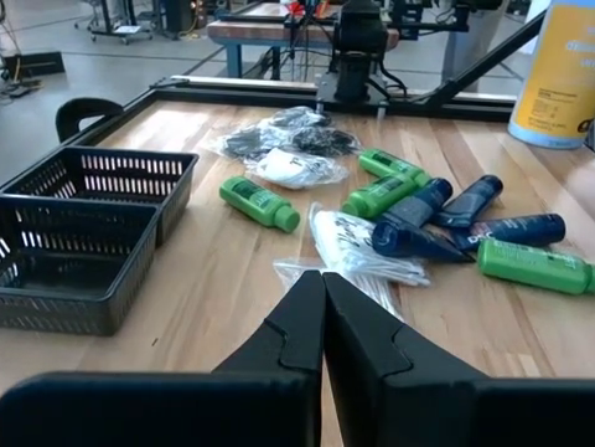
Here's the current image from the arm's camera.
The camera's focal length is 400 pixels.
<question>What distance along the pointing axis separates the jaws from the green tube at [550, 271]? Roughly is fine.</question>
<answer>about 8 inches</answer>
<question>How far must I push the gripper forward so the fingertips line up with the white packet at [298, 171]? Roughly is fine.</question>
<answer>about 15 inches</answer>
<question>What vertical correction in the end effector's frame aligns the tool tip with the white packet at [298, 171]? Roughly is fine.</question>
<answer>down by 2 inches</answer>
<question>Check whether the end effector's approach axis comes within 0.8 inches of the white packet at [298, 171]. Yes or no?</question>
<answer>no</answer>
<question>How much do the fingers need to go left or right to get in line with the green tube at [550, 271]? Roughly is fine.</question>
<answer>right by 9 inches</answer>
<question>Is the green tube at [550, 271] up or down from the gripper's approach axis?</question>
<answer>down</answer>
